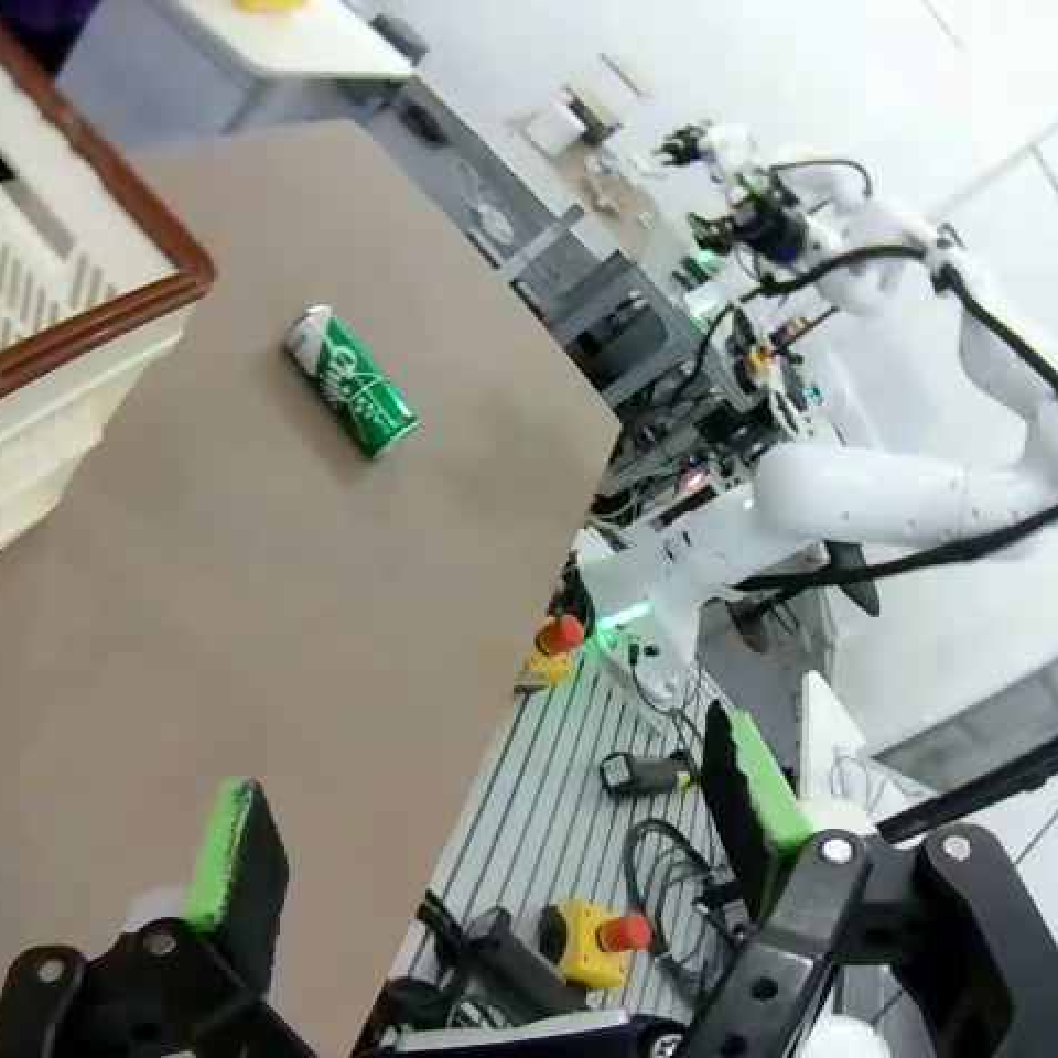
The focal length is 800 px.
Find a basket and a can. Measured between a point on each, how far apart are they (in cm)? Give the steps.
Basket: at (71, 329), depth ≈ 25.5 cm
Can: at (349, 378), depth ≈ 64.9 cm
Offset across the image ≈ 8.1 cm
Depth offset = 64.9 - 25.5 = 39.4 cm
Total distance = √(offset across the image² + depth offset²) = √(8.1² + 39.4²) = 40.2 cm
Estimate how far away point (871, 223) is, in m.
0.926
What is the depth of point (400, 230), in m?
0.940
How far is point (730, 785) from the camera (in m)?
0.116
